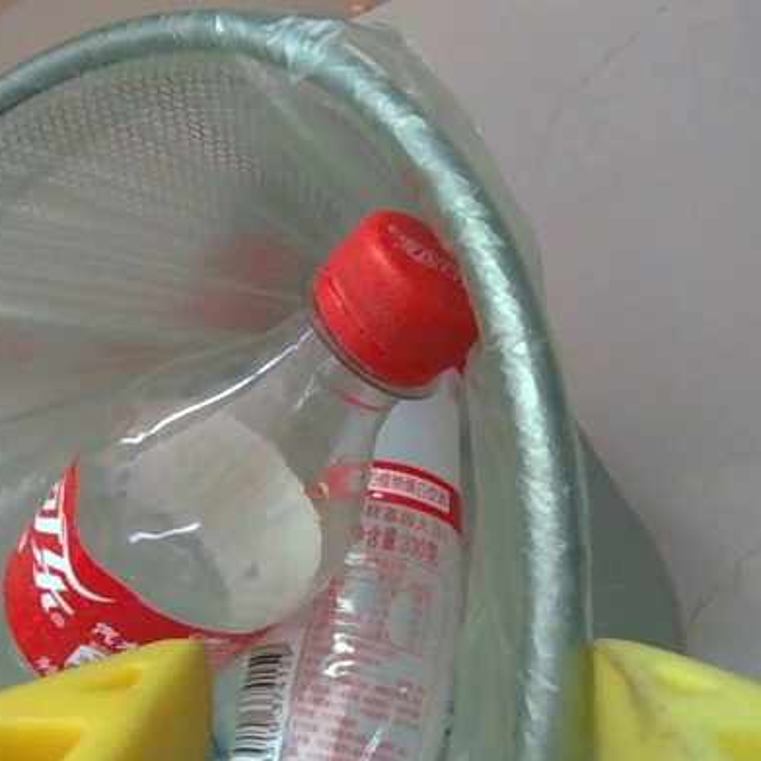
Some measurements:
**How far ahead, along the approach direction, is the bin at (129, 205) from the gripper fingers (m)?**
0.162m

**Please report the left/right offset of the large bottle at (203, 516) from the gripper. I need it in m.**
Left 0.039m

**In this wrist-cam shot, is the bin at (129, 205) right of the fingers? Write 1 for yes and 0 for no.**
0

**Along the approach axis only, how far from the fingertips to the large bottle at (203, 516) (m)?**
0.057m

**How much up or down, in tool terms, separates the jaws' aim from the bin at (129, 205) (m)?**
Up 0.023m

